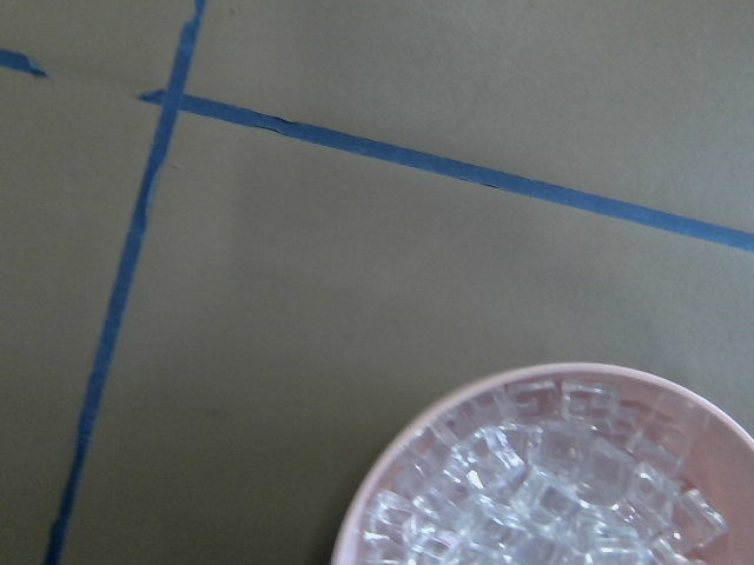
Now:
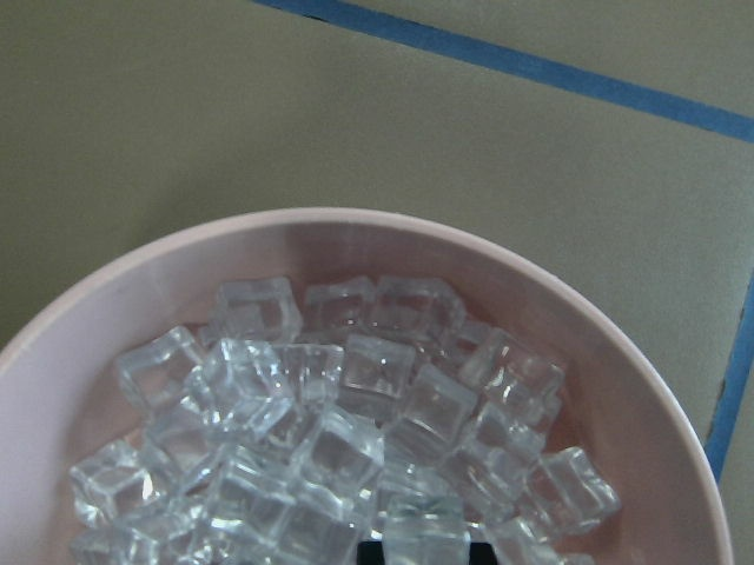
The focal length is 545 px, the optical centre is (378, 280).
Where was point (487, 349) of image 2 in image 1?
[637, 426]
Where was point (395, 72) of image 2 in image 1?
[547, 223]
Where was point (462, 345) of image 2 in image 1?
[620, 423]
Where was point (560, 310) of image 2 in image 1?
[703, 416]
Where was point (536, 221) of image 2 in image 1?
[648, 324]
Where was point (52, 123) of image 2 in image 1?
[310, 264]
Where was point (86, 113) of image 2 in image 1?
[333, 257]
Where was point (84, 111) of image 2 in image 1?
[332, 255]
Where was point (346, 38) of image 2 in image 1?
[513, 200]
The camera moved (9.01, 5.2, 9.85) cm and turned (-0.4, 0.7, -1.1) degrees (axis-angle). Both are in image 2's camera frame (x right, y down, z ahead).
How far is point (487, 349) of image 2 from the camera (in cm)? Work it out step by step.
Same point in image 1: (637, 426)
Lens distortion: small
With the camera's turn undone = (637, 426) rotated by (0.4, -0.7, 1.1) degrees = (626, 426)
Parallax in x = 626 − 487 = 139 px
Pixels from centre = 626 − 378 = 248 px
Depth = (focal length × move right − pixels from centre × move ahead) / parallax = (545 × 9.01 − 248 × 9.85) / 139 = (4910.45 − 2442.8) / 139 = 2467.65 / 139 = 17.8 cm
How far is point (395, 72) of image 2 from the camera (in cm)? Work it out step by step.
Same point in image 1: (547, 223)
Lens distortion: small
With the camera's turn undone = (547, 223) rotated by (0.4, -0.7, 1.1) degrees = (541, 223)
Parallax in y = 223 − 72 = 151 px
Pixels from centre = 223 − 280 = -57 px
Depth = (focal length × move down − pixels from centre × move ahead) / parallax = (545 × 5.2 − (-57) × 9.85) / 151 = (2834 − (-561.45)) / 151 = 3395.45 / 151 = 22.5 cm
